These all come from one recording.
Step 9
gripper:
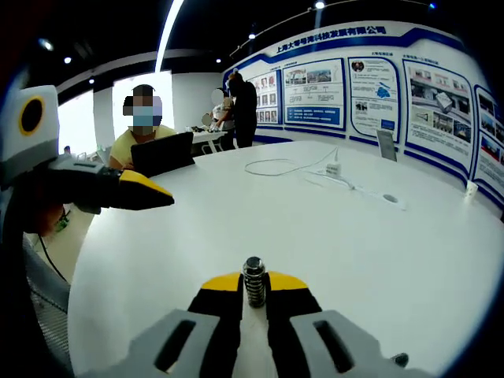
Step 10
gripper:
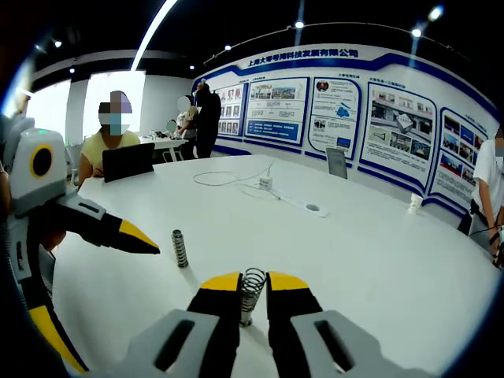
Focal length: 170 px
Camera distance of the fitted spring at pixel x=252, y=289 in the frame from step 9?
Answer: The camera is 108 mm from the fitted spring at pixel x=252, y=289 in the frame from step 9.
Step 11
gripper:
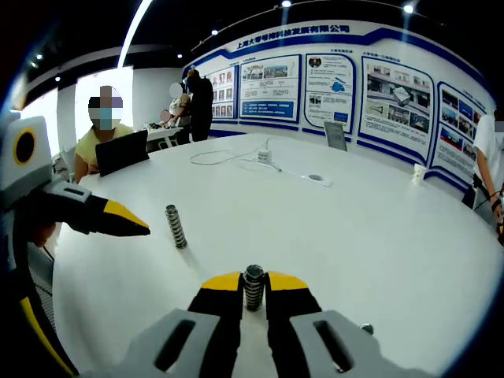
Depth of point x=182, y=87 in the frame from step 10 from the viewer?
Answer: 3701 mm, roughly.
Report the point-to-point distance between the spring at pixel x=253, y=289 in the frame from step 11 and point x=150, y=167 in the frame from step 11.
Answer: Roughly 525 mm.
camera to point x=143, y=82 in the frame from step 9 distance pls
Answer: The depth is 2818 mm.
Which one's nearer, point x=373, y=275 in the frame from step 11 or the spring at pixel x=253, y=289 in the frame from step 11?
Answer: The spring at pixel x=253, y=289 in the frame from step 11 is closer.
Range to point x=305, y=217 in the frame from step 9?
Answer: The camera is 251 mm from point x=305, y=217 in the frame from step 9.
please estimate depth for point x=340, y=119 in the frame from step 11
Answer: It's roughly 1694 mm from the lens.
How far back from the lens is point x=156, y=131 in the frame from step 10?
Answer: 2713 mm, roughly.
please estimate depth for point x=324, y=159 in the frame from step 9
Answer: Maybe 593 mm.
